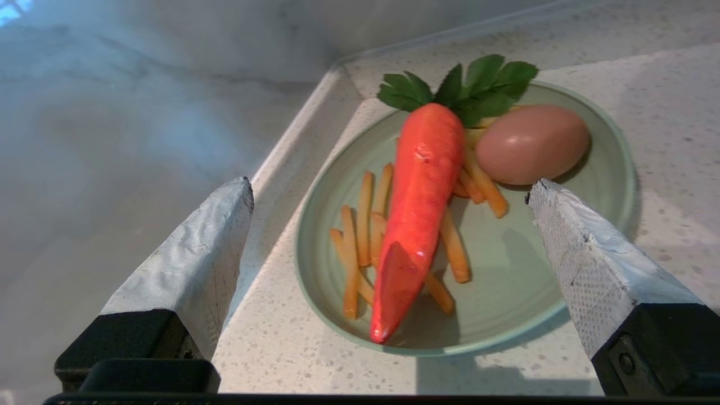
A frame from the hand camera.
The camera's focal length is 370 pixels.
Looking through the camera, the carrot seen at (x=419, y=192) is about 0.207 m away.
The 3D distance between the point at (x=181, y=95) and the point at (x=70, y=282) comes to 0.142 m.
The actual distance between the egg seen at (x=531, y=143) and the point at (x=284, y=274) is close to 0.195 m.
